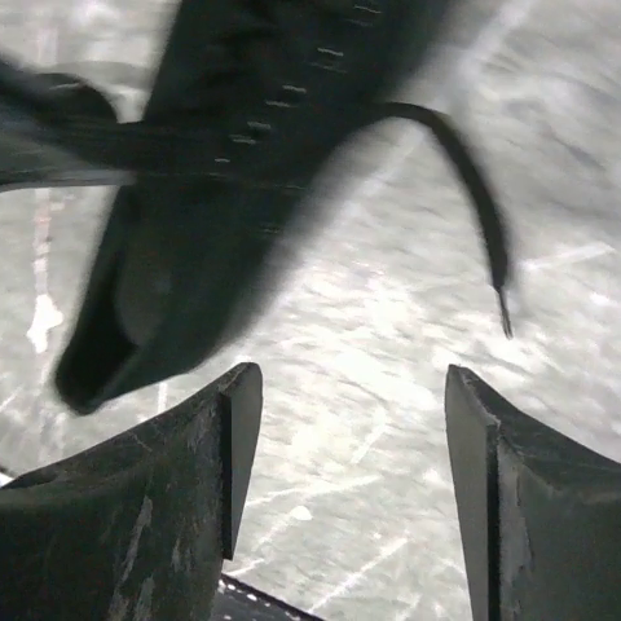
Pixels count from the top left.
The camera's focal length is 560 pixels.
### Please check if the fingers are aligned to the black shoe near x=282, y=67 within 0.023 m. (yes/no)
No.

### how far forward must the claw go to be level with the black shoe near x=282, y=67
About 3.4 in.

